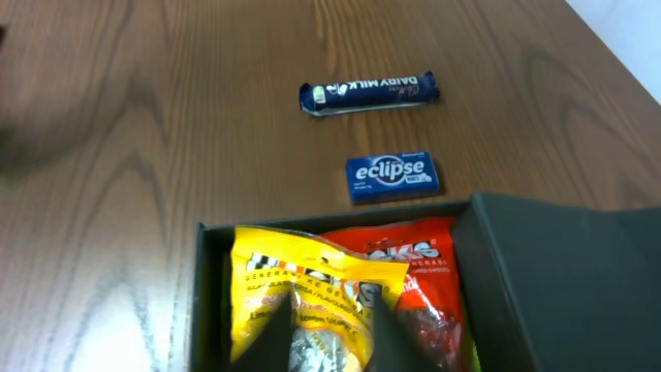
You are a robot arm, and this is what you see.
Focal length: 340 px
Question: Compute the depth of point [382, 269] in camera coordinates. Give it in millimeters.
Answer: Roughly 213 millimeters from the viewpoint.

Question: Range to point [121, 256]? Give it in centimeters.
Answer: 28.1 centimeters.

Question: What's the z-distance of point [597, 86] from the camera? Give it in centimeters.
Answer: The depth is 38.2 centimeters.

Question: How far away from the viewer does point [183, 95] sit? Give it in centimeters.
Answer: Close to 36.6 centimeters.

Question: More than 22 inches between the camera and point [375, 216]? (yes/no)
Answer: no

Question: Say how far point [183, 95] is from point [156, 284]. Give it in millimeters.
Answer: About 204 millimeters apart.

